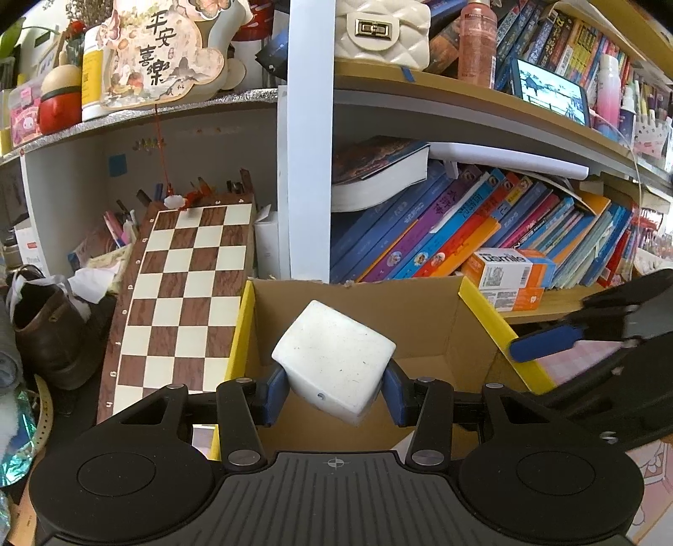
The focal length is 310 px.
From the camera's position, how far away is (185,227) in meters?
0.33

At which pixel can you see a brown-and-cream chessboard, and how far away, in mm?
(185,294), 289 mm

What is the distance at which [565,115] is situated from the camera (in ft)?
0.96

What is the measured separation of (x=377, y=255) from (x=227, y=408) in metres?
0.35

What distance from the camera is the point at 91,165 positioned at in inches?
16.65

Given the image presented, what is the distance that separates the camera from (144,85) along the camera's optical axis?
0.20 metres

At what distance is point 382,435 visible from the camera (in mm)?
290

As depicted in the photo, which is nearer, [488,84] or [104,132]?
[488,84]

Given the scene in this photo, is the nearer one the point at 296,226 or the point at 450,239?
the point at 296,226

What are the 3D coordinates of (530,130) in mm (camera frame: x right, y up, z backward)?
(302, 250, -376)

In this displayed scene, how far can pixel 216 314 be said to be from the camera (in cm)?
28.1

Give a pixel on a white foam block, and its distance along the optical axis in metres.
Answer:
(334, 359), 0.138 metres

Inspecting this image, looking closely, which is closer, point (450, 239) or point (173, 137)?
point (450, 239)

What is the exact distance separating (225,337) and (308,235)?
0.12 meters

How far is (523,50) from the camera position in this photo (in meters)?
0.28

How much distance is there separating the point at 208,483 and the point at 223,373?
8.64 inches

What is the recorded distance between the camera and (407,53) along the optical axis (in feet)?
0.76

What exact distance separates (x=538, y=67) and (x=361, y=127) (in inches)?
12.69

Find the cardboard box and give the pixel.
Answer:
(425, 311)

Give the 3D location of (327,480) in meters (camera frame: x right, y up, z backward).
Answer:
(-0.002, -0.038, -0.054)
